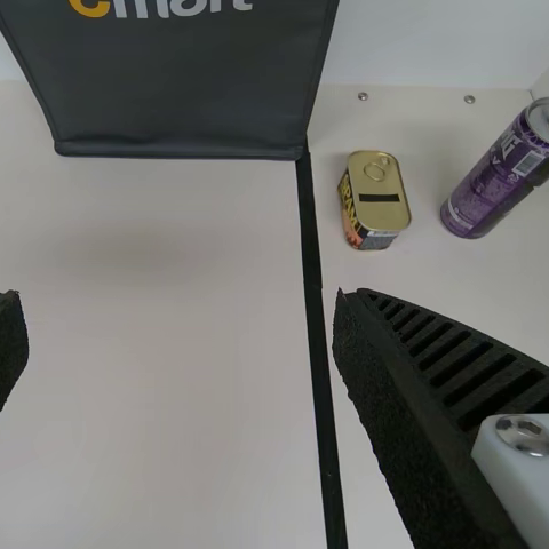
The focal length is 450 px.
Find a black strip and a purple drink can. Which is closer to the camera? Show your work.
Black strip: pixel (307, 205), depth ≈ 51.3 cm
Purple drink can: pixel (538, 143), depth ≈ 36.7 cm
Compare the depths: 36.7 < 51.3
Closer to the camera: purple drink can
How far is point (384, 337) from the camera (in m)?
0.090
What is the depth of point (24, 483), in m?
0.390
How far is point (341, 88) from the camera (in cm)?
59.0
